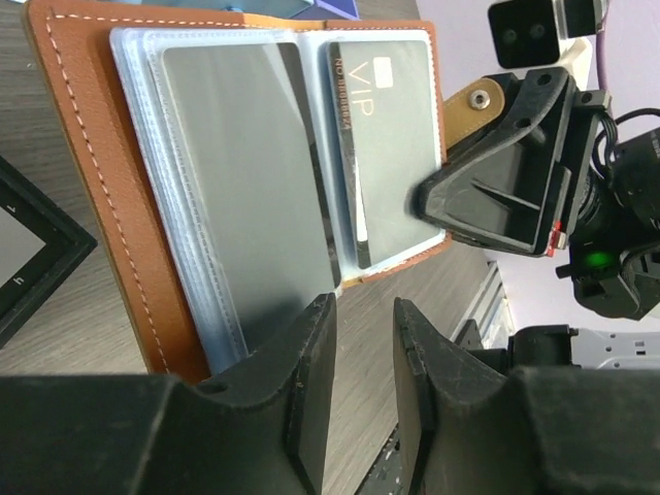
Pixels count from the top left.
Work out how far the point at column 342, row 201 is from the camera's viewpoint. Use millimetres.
~162 millimetres.
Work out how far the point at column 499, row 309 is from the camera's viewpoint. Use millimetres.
~775 millimetres.
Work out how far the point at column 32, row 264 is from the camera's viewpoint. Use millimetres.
~191 millimetres.
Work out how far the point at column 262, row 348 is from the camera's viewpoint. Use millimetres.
~98 millimetres.
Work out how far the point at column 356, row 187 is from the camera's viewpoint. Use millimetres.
~164 millimetres.
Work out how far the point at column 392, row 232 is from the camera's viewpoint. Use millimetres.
~182 millimetres.
